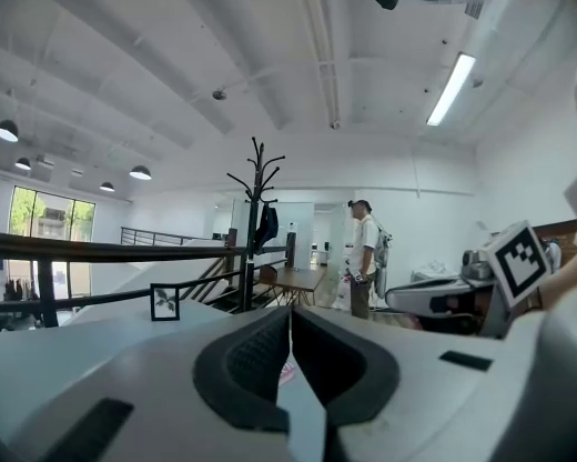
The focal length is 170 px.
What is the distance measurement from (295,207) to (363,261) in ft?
10.30

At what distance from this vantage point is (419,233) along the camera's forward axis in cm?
237.3

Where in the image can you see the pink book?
(285, 373)

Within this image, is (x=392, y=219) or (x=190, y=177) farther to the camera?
(x=190, y=177)

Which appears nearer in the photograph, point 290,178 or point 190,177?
point 290,178

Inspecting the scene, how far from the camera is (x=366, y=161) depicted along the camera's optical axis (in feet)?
8.80

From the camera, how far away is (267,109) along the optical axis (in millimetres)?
2577

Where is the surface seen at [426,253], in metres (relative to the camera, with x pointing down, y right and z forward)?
(0.403, 2.281, 2.308)

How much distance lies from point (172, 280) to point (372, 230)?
8.959 ft

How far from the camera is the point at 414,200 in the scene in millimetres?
2436

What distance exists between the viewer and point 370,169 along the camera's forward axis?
265.8cm

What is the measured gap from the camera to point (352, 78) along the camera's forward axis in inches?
70.02

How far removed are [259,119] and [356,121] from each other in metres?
1.98

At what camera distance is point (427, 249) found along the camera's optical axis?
2.31 metres

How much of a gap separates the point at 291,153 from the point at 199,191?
2430 mm

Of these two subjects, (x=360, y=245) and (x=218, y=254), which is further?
(x=360, y=245)

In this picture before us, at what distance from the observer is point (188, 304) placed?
2.365ft

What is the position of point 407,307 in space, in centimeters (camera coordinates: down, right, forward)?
(8.8, 13.5, 15.8)
